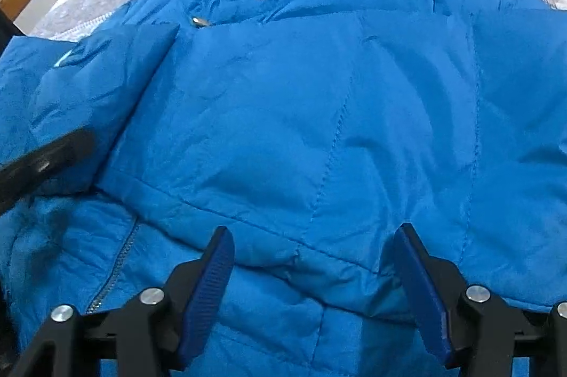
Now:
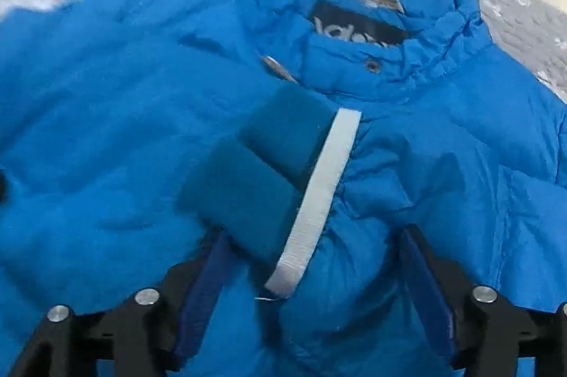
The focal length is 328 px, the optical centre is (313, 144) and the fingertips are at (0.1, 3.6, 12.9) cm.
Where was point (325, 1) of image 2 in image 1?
out of view
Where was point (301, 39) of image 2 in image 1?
[217, 0]
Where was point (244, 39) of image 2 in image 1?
[183, 14]
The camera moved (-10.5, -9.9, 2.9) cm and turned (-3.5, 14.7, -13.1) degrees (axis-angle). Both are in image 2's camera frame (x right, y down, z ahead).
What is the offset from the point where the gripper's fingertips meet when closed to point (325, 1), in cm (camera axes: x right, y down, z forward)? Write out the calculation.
In image 1: out of view, so can't triangulate
Estimated depth ~ 21.3 cm
Right of the camera ~ 0.9 cm
Down from the camera ~ -10.0 cm
Offset = (right, down, depth) - fingertips = (0.9, -10.0, 21.3) - (0.1, 3.6, 12.9) = (0.8, -13.6, 8.4) cm
Between the fingers? no
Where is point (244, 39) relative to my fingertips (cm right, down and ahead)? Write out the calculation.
In image 1: (183, 14)
Lens distortion: too large to triangulate
Estimated depth ~ 19.1 cm
Right of the camera ~ -4.2 cm
Down from the camera ~ -6.5 cm
Offset = (right, down, depth) - fingertips = (-4.2, -6.5, 19.1) - (0.1, 3.6, 12.9) = (-4.3, -10.1, 6.2) cm
Between the fingers? no
